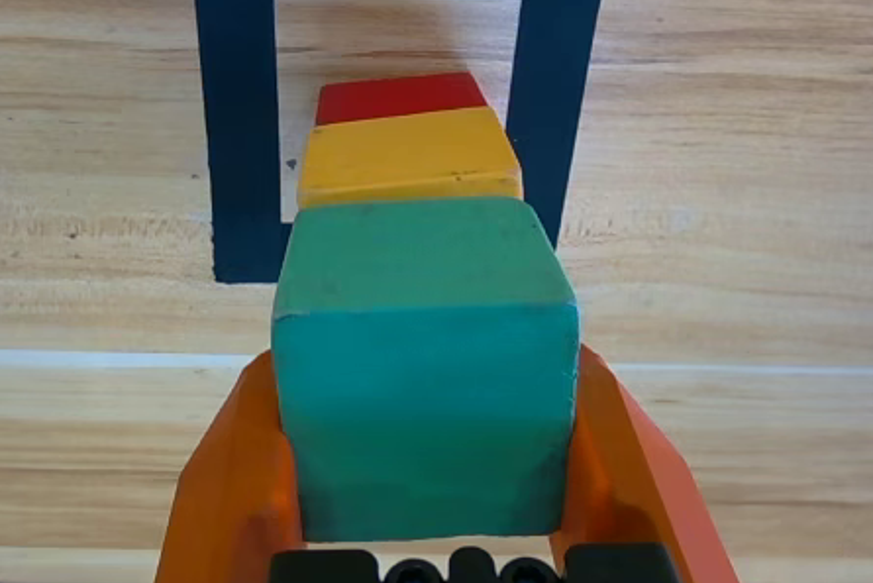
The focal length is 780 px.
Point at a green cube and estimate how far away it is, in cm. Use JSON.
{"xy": [426, 322], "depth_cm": 10.5}
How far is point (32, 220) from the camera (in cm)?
22.4
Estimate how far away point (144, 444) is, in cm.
27.0
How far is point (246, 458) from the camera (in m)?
0.11
